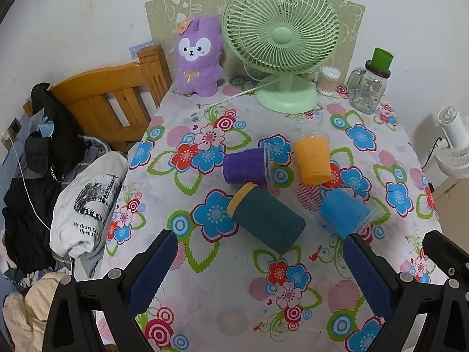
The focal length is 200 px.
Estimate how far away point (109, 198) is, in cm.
46.1
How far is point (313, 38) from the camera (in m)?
0.28
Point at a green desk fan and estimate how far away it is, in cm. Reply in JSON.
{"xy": [279, 21], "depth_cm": 26.1}
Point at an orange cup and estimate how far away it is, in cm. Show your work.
Location: (310, 145)
Opposite edges: (310, 132), (314, 185)
Span in pixels = √((314 - 310)² + (185 - 132)²) = 53 px
Actual span ≈ 9.6 cm
Depth = focal length · actual span / span in pixels = 200 · 9.6 / 53 = 36.2 cm
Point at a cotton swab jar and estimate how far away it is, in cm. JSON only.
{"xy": [330, 74], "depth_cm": 47.8}
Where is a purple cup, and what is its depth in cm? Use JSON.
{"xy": [246, 166], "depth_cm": 32.1}
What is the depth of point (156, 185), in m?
0.36
